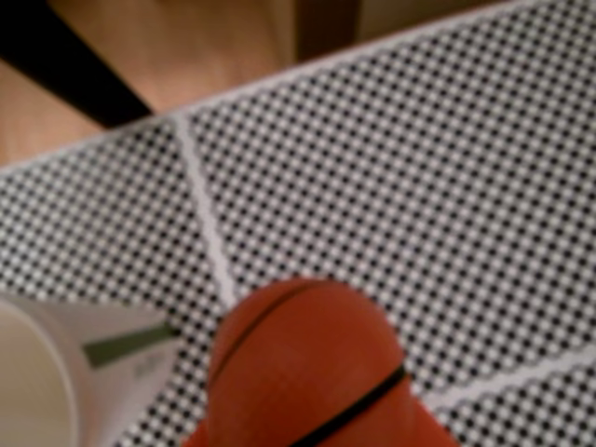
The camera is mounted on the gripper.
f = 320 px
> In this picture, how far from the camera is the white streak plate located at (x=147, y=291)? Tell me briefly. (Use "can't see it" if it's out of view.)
can't see it
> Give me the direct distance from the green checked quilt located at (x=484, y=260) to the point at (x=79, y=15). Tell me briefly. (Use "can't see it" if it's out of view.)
can't see it
> Checking: how far is the dark bar located at (x=64, y=65) from my camera right now? Answer in a sentence. (Use "can't see it" if it's out of view.)
The distance between the lens and the dark bar located at (x=64, y=65) is 15.8 centimetres.
